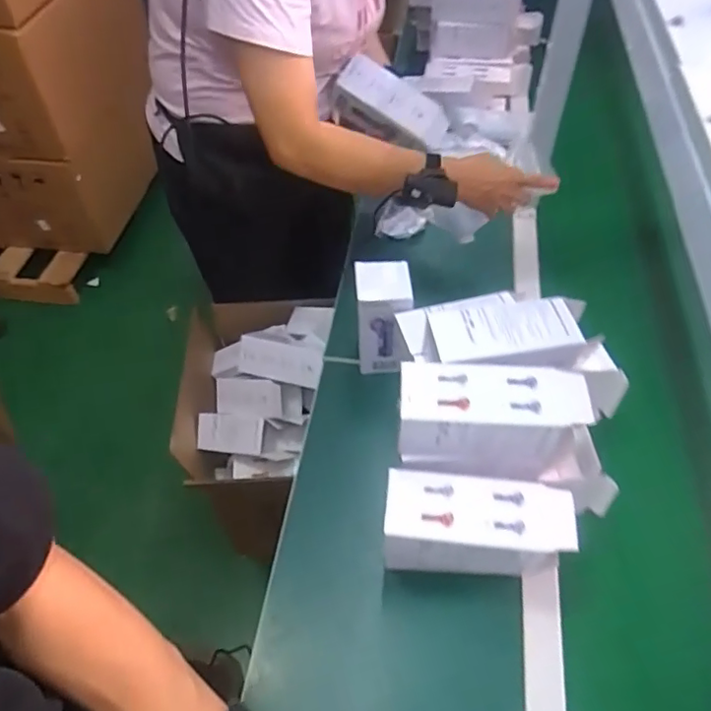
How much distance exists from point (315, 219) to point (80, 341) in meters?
1.452

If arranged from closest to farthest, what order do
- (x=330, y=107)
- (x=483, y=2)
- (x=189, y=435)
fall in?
(x=330, y=107) < (x=189, y=435) < (x=483, y=2)

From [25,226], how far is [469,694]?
1.957 m

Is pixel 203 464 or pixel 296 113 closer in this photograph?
pixel 296 113

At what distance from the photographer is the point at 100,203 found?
1.858 m

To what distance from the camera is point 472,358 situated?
61.1cm

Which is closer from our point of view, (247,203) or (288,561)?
(288,561)

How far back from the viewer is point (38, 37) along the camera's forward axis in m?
1.454

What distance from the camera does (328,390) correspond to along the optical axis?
0.882 m

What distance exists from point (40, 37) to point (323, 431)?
52.40 inches

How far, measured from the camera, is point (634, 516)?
2.482ft

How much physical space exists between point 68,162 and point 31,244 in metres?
0.405

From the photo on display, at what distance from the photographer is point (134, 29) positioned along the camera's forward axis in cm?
153.0

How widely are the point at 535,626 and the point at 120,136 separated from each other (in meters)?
1.663

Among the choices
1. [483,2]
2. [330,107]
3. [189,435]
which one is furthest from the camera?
[483,2]

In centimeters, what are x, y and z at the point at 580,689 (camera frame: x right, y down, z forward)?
(28.5, 42.3, 71.6)

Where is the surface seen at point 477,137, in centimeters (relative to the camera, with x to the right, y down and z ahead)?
(25.2, -45.2, 117.4)

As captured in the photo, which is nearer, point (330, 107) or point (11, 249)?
point (330, 107)

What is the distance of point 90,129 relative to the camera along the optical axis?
1639 millimetres

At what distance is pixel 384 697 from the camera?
26.34 inches

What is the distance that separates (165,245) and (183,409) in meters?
1.019

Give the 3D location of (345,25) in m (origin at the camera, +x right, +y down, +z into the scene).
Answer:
(-0.015, -0.465, 0.796)

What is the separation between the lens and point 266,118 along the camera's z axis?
74.0 cm
